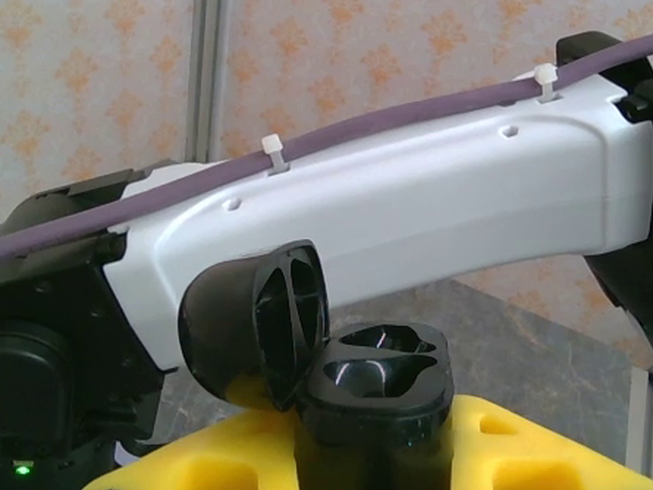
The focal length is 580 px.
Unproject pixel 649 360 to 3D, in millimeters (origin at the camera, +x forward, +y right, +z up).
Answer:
(703, 407, -146)

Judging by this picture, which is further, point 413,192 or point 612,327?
point 612,327

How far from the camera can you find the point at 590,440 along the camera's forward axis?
0.539m

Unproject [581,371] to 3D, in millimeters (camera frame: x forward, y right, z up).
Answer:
(624, 282, -140)

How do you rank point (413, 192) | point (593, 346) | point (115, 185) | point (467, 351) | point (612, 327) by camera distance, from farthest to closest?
point (612, 327), point (593, 346), point (467, 351), point (115, 185), point (413, 192)

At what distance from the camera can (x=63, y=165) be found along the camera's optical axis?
28.96 inches

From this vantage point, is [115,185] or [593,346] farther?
[593,346]

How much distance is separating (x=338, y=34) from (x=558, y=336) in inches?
18.60

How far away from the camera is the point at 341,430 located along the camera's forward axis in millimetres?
67

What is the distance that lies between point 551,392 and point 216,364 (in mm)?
590

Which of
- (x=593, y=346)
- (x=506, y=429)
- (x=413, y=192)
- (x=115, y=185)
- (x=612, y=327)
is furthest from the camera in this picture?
(x=612, y=327)

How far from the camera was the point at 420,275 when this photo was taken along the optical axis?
7.79 inches

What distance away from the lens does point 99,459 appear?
24.6cm

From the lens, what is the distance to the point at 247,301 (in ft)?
0.226

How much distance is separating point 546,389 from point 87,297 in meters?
0.527

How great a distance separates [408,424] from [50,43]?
70.9 centimetres

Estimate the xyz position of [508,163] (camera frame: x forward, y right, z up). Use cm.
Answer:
(17.7, 5.7, 2.6)

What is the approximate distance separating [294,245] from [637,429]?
61.7cm

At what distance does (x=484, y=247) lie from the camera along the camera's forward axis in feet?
0.635

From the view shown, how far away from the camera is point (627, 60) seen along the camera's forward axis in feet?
0.637

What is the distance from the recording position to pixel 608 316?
710mm

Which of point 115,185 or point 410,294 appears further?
point 410,294

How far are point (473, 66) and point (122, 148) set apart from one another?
48.4cm
